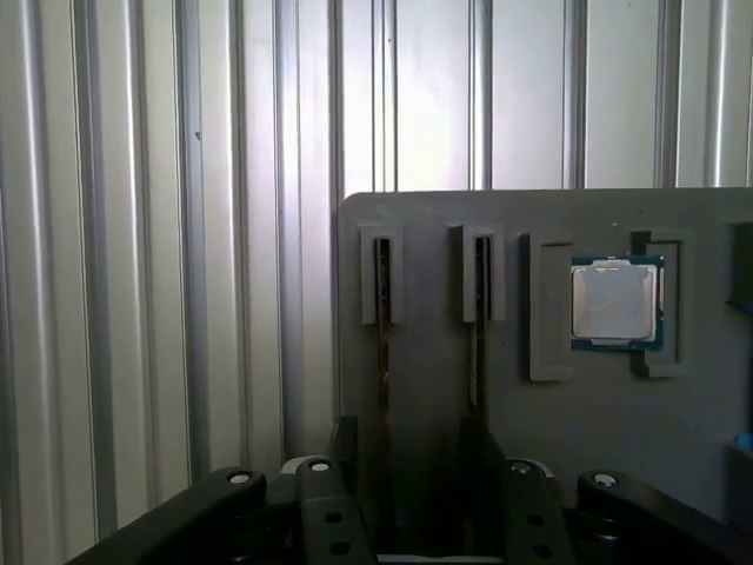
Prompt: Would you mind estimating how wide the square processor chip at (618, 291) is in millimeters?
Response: 33 millimeters.

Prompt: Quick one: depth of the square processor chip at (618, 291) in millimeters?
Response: 179 millimeters.

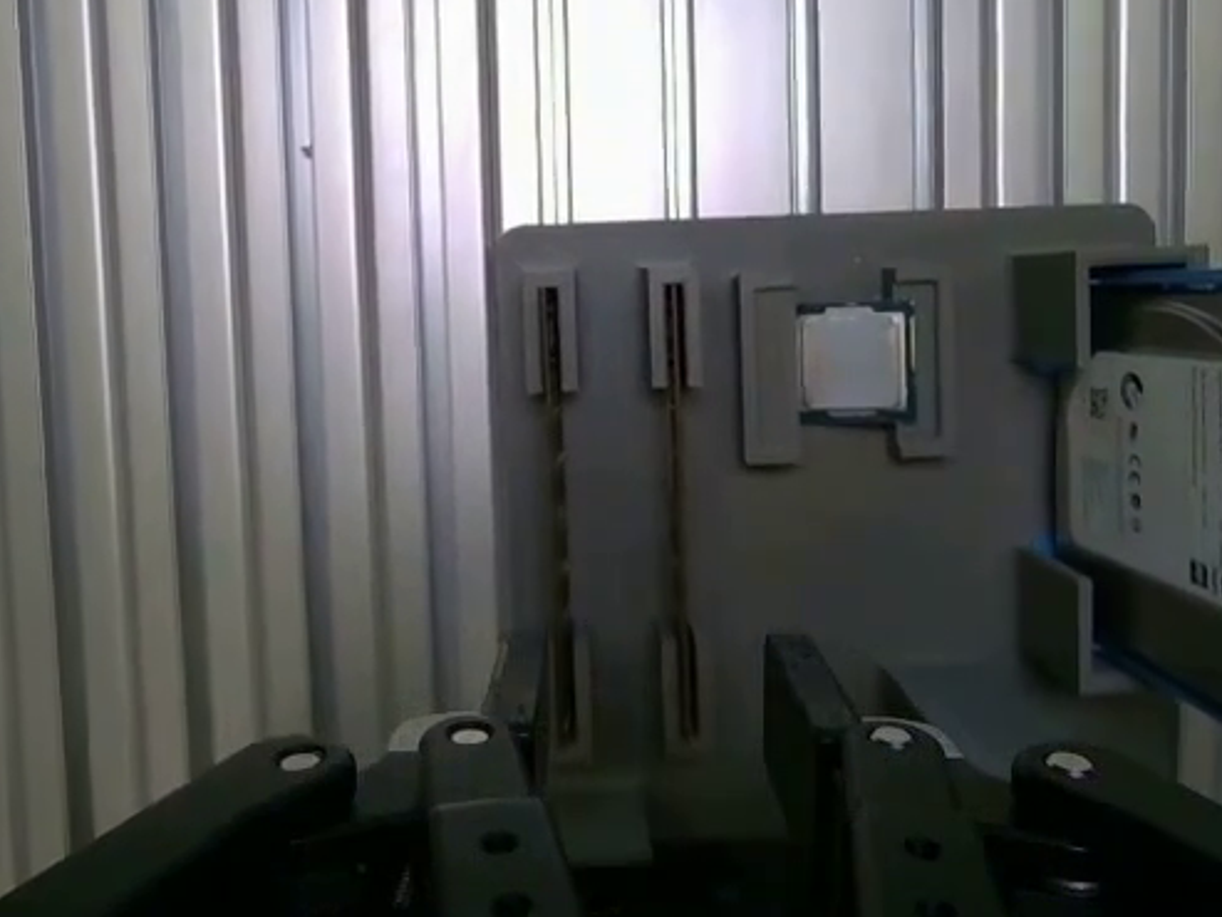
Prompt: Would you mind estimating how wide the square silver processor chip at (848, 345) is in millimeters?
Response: 31 millimeters.

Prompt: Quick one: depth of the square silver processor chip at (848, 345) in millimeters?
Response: 294 millimeters.

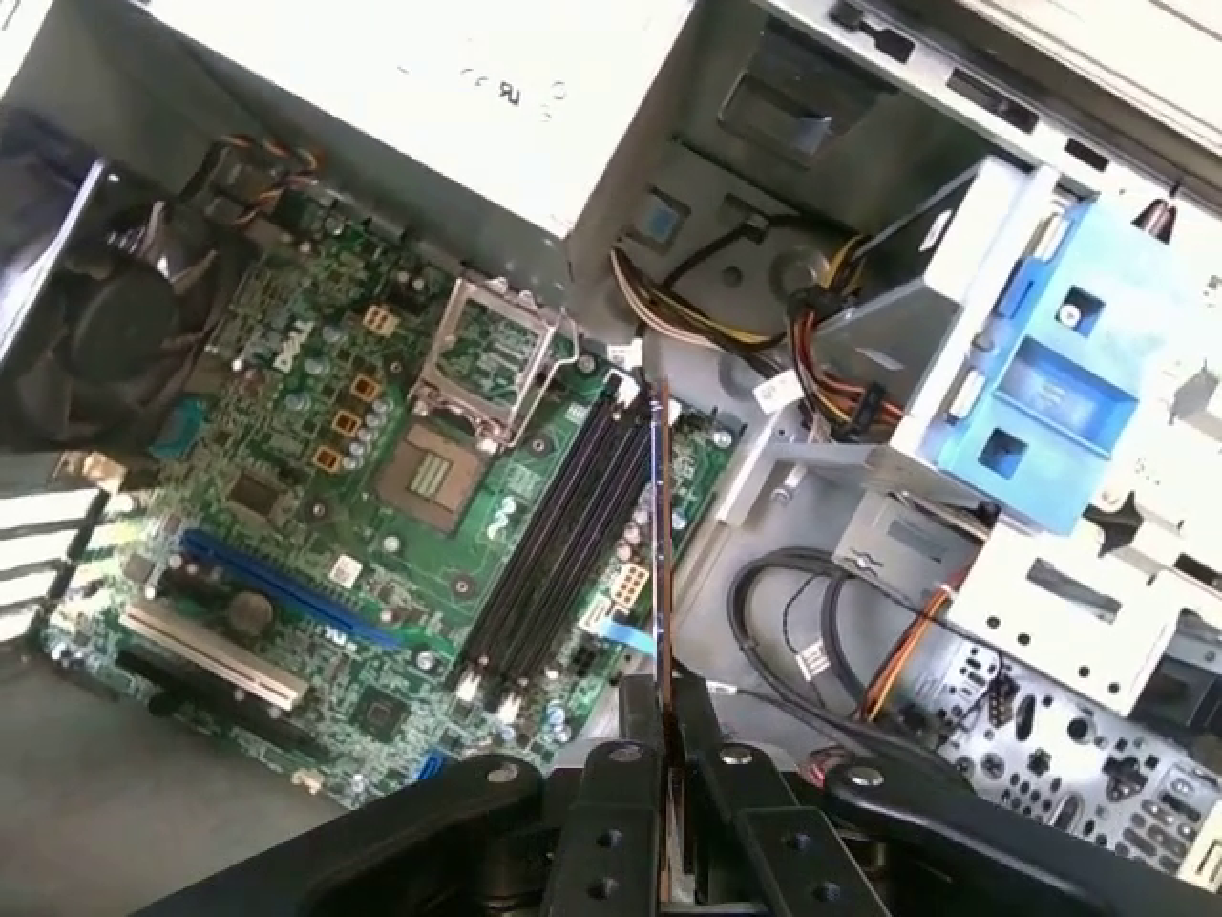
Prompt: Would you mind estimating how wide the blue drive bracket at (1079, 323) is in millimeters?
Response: 44 millimeters.

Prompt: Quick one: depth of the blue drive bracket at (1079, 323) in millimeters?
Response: 205 millimeters.

